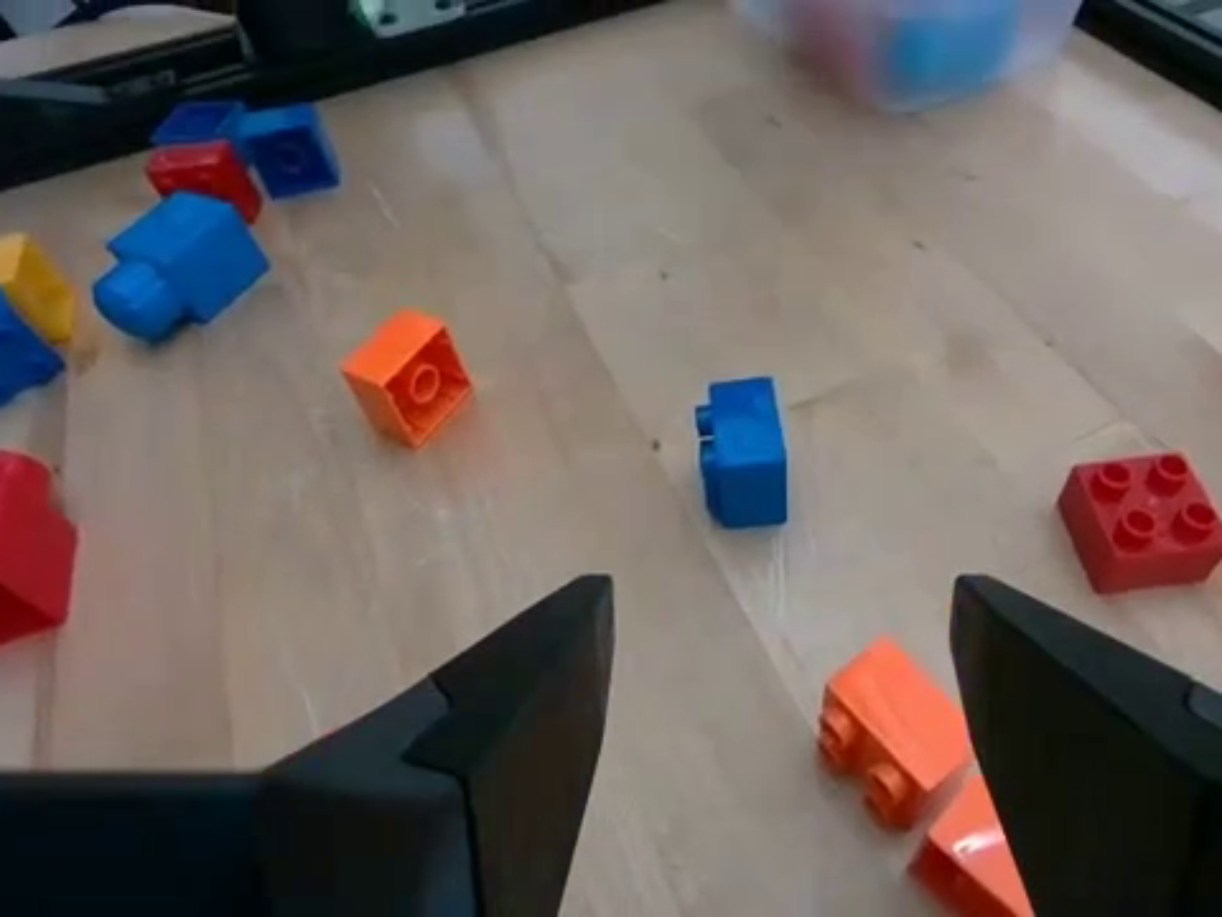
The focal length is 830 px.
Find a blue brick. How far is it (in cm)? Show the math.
Location: (737, 419)
Edge pixels: (733, 380), (750, 527)
Apparent span = sqrt((750 - 733)^2 + (527 - 380)^2) = 148 px
True span: about 4.4 cm
Distance from the camera = focal length * true span / apparent span = 830 * 4.4 / 148 = 24.7 cm
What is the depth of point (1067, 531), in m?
0.240
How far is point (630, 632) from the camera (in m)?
0.232
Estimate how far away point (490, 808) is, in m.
0.063
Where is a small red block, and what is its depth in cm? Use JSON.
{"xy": [194, 166], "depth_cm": 34.4}
